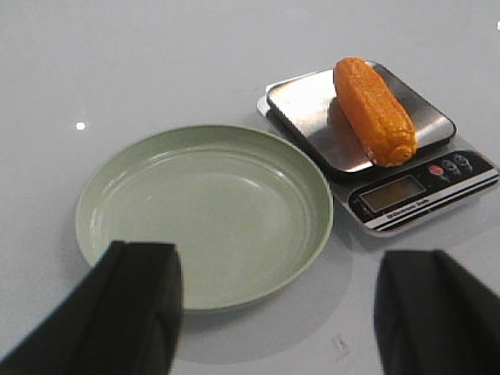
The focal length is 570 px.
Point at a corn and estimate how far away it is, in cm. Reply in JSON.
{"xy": [377, 117], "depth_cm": 46.0}
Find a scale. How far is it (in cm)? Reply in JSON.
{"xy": [390, 200], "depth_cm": 46.2}
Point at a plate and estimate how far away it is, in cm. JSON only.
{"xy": [227, 193], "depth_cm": 48.6}
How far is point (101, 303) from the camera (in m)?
0.09
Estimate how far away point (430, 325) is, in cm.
9.3
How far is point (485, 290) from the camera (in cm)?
9.4
